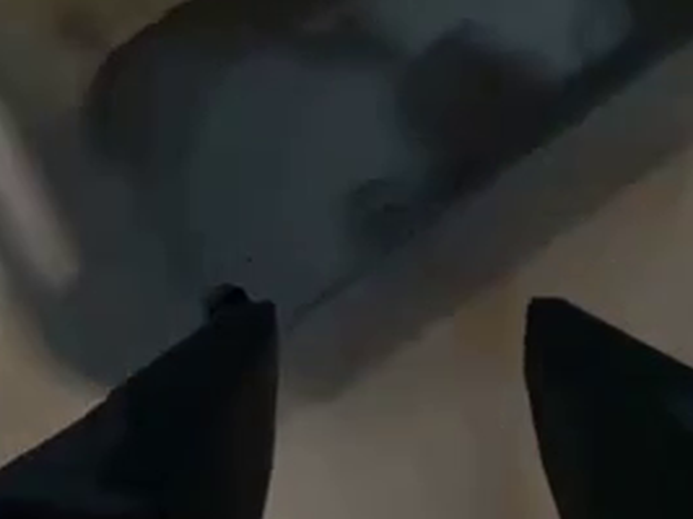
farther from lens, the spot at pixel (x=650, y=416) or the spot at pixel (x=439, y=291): spot at pixel (x=439, y=291)
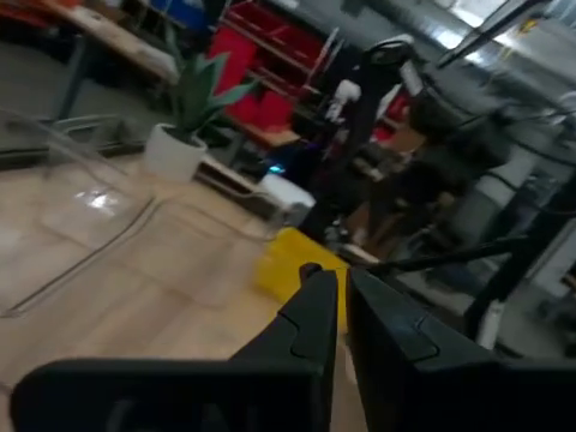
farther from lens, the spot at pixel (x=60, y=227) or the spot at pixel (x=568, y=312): spot at pixel (x=568, y=312)
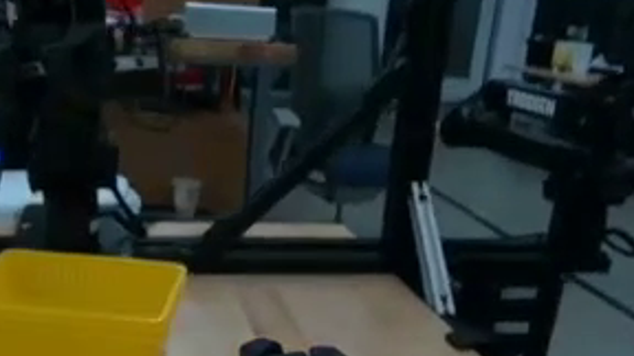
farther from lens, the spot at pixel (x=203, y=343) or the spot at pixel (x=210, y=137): spot at pixel (x=210, y=137)
